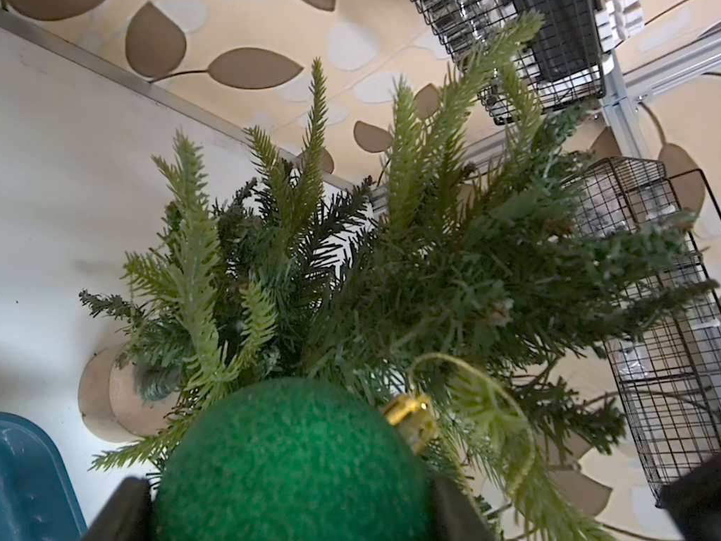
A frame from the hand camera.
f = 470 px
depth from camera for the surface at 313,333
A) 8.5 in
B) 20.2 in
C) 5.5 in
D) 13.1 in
A)
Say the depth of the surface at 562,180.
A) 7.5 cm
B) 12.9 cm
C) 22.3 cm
C)
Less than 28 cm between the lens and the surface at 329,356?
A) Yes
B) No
A)
